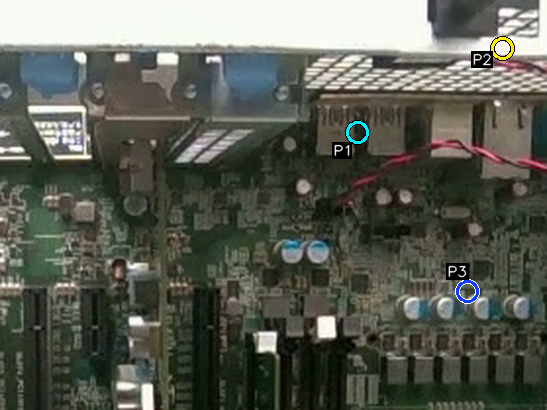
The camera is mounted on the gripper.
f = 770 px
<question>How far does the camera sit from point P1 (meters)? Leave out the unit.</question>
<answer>0.288</answer>
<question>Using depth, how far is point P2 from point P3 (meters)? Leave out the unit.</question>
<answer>0.170</answer>
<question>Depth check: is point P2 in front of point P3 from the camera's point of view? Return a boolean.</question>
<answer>True</answer>
